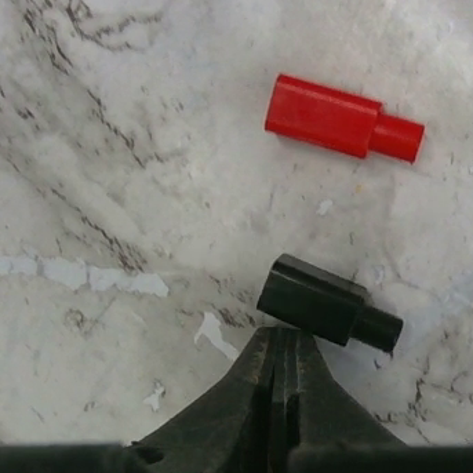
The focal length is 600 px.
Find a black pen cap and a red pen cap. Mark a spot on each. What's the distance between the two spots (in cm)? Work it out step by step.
Black pen cap: at (328, 304), depth ≈ 13.9 cm
Red pen cap: at (342, 119), depth ≈ 12.8 cm
Offset across the image ≈ 4.0 cm
Depth offset = 13.9 − 12.8 = 1.1 cm
Straight-line distance = √(offset across the image² + depth offset²) = √(4.0² + 1.1²) = 4.1 cm
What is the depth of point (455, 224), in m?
0.140
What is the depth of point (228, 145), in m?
0.144
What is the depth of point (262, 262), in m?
0.149
